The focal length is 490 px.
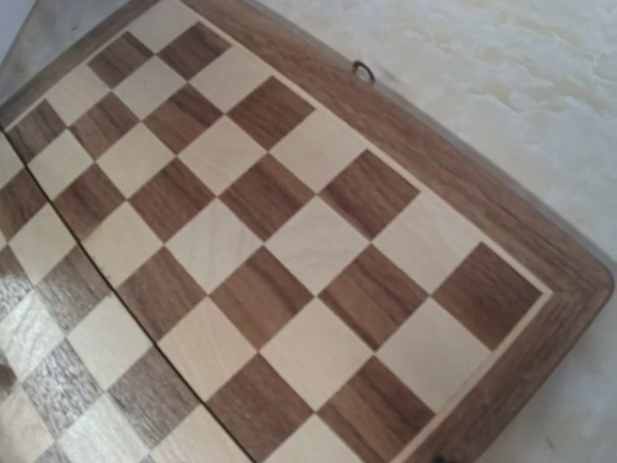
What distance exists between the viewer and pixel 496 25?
0.825 feet

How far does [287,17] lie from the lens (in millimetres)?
274

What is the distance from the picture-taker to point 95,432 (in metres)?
0.176

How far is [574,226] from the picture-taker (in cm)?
20.4

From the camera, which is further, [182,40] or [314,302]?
[182,40]

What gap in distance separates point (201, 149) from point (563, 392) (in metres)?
0.186

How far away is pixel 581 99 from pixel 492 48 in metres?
0.055

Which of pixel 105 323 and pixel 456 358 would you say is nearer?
pixel 456 358

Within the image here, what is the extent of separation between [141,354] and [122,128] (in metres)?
0.110

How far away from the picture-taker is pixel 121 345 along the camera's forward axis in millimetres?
187

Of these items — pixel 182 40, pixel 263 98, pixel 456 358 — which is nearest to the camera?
pixel 456 358

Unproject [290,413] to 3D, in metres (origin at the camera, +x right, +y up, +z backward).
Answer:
(-0.005, -0.065, -0.169)

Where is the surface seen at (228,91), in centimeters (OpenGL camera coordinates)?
(-3.6, 6.7, -22.8)

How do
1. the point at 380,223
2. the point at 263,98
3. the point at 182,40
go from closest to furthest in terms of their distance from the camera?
the point at 380,223 → the point at 263,98 → the point at 182,40

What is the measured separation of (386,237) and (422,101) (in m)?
0.089

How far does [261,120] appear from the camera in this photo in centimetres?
21.9

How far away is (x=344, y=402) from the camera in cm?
16.8

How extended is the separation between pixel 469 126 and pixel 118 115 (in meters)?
0.173

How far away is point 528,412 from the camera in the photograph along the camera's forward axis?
0.179 metres

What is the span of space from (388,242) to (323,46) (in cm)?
13.1

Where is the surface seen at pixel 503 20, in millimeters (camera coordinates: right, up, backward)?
(112, 118, -252)

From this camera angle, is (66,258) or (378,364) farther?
(66,258)

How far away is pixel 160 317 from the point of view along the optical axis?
7.47 inches
